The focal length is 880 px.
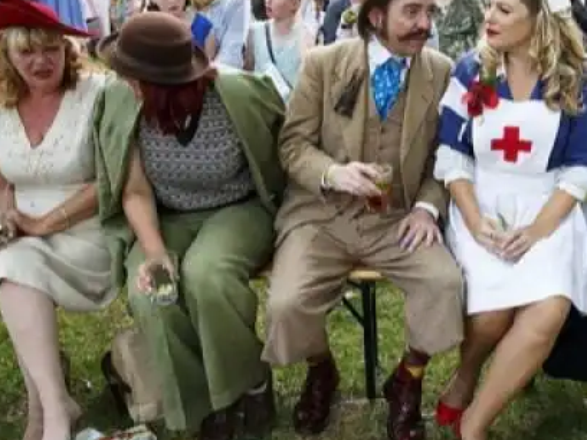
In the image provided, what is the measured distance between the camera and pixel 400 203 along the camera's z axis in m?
3.04

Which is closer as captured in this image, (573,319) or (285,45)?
(573,319)

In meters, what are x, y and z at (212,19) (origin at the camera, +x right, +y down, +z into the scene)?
(-0.48, -1.19, 5.23)

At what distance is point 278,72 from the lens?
5.05 metres

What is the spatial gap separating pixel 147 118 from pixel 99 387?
3.80 feet

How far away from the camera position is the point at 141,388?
312 centimetres

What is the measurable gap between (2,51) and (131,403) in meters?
1.30

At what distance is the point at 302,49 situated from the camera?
512 cm

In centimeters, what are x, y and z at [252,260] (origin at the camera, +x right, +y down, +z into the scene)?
(-14, 14, 306)

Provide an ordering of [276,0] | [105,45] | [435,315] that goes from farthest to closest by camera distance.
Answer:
[276,0]
[105,45]
[435,315]

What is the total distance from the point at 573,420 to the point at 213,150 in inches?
63.2

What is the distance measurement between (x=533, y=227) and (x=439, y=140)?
18.0 inches

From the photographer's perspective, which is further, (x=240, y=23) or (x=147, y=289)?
(x=240, y=23)

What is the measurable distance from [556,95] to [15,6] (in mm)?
1787

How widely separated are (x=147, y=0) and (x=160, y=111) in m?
2.35

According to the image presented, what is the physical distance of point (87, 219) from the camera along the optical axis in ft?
10.7

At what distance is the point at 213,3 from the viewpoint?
207 inches

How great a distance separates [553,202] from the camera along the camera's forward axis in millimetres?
2754

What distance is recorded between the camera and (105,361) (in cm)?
334

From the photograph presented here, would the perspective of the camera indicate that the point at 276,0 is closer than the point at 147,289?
No

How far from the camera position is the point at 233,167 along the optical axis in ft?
10.2

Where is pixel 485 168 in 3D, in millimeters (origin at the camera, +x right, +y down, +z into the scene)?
(642, -171, 2884)

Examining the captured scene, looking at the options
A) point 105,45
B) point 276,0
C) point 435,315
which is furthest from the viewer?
point 276,0
